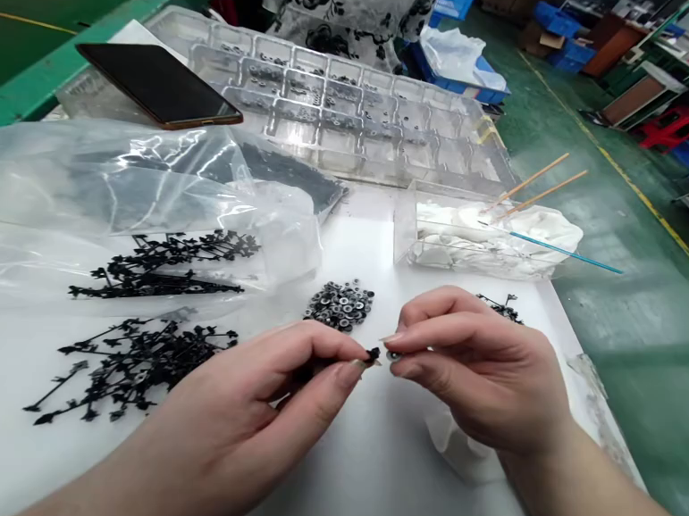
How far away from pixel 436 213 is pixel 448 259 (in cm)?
8.1

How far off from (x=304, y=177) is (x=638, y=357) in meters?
2.191

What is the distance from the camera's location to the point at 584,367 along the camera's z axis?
28.0cm

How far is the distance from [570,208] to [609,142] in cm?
183.9

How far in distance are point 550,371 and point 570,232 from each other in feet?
0.848

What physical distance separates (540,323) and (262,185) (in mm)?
360

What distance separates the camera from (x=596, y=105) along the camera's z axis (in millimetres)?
2981

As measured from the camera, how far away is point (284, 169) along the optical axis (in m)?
0.302

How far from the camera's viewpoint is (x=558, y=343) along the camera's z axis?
28.2 centimetres

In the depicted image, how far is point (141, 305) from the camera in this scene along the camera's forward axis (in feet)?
0.766

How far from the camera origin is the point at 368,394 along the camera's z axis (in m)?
0.213

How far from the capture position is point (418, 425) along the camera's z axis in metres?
0.206

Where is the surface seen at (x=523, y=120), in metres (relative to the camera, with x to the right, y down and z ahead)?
(1.665, -1.696, 2.426)

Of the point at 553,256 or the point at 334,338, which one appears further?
the point at 553,256

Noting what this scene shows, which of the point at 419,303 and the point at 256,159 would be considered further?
the point at 256,159

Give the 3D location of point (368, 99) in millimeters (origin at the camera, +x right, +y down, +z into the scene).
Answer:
(42, -346, 464)

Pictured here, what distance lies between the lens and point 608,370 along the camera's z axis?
123.3cm

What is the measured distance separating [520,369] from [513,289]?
222 millimetres

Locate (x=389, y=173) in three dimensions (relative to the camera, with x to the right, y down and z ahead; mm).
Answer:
(63, -150, 373)

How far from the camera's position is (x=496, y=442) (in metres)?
0.129
